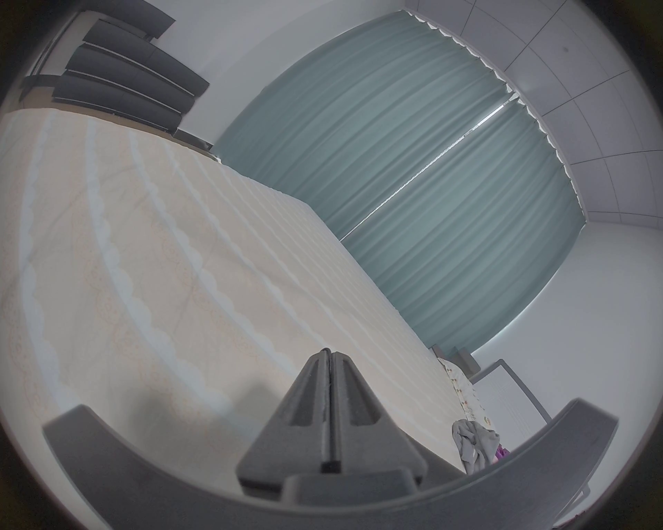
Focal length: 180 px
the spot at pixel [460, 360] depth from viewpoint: 1.3 metres.
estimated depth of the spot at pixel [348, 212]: 1.4 metres.
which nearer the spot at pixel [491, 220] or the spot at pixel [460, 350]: The spot at pixel [491, 220].
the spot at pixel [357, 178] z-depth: 1.3 metres.
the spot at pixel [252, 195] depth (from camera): 0.5 metres.
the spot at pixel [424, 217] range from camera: 1.3 metres.
